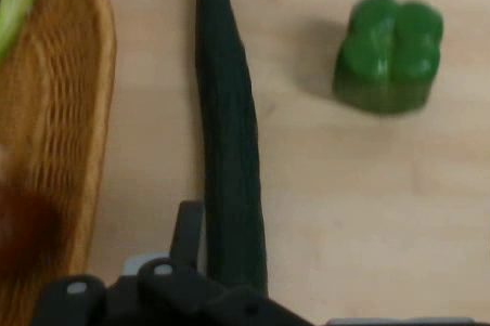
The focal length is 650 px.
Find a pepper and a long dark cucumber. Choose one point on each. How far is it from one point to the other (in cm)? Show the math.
Pepper: pixel (388, 60), depth ≈ 38.4 cm
Long dark cucumber: pixel (236, 257), depth ≈ 37.9 cm
Offset in the image plane ≈ 14.5 cm
Depth offset = 38.4 - 37.9 = 0.5 cm
Distance = √(offset in the image plane² + depth offset²) = √(14.5² + 0.5²) = 14.5 cm
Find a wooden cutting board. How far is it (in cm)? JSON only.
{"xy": [378, 204], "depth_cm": 43.6}
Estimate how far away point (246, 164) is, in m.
0.40
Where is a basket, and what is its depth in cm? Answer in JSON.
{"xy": [47, 100], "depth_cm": 42.0}
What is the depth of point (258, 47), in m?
0.46
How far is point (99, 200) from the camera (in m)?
0.41
